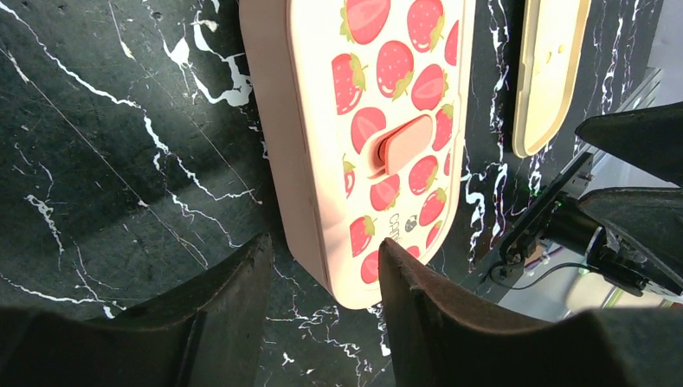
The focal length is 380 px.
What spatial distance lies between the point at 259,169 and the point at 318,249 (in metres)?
0.06

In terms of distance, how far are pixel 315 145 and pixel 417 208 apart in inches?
3.39

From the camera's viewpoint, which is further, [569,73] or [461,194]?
[569,73]

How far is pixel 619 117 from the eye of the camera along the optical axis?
21.4 centimetres

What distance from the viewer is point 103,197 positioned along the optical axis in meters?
0.15

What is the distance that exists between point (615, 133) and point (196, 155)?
23.0 centimetres

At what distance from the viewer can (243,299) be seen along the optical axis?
0.10 m

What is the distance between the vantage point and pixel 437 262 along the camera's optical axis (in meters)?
0.36

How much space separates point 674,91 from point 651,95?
0.03m

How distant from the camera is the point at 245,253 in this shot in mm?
119

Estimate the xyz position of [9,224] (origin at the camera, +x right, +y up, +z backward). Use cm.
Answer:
(-12.2, -1.1, -13.2)

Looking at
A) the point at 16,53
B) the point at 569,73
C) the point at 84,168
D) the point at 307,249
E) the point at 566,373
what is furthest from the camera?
the point at 569,73

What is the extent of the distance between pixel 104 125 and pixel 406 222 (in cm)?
14.6

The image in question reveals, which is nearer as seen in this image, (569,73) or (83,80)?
(83,80)

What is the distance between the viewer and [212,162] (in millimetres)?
174

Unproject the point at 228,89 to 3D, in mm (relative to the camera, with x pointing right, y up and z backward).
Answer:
(-50, 46, -166)

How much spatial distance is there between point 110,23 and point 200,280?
10.0 centimetres

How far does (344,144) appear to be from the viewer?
14.8cm

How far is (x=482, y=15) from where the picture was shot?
258mm

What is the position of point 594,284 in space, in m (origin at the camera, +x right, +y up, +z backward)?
(0.507, -0.182, -0.758)

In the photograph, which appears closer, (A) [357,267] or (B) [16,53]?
(B) [16,53]

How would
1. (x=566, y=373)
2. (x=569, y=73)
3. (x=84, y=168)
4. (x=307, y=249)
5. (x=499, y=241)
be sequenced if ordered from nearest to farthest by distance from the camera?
1. (x=566, y=373)
2. (x=84, y=168)
3. (x=307, y=249)
4. (x=569, y=73)
5. (x=499, y=241)

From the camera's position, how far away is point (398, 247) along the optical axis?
12.8 cm
